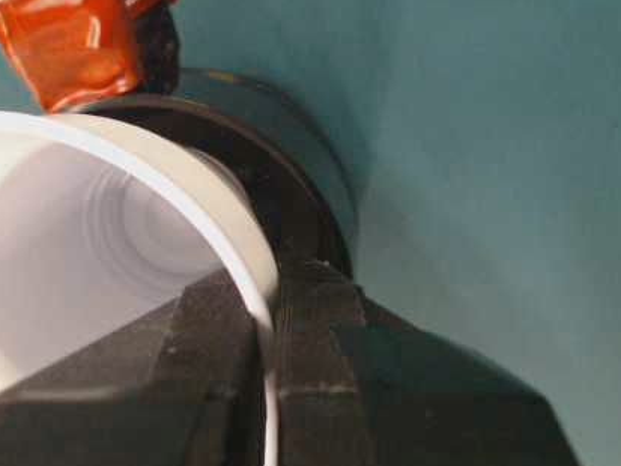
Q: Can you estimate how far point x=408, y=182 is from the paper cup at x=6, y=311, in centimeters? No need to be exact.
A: 10 centimeters
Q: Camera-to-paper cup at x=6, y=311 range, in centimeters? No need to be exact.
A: 15 centimeters
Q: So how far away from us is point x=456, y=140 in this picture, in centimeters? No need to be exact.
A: 22 centimeters
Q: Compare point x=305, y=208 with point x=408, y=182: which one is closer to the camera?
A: point x=305, y=208
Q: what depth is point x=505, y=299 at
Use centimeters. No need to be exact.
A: 23 centimeters
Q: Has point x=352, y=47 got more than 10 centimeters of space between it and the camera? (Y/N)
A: Y
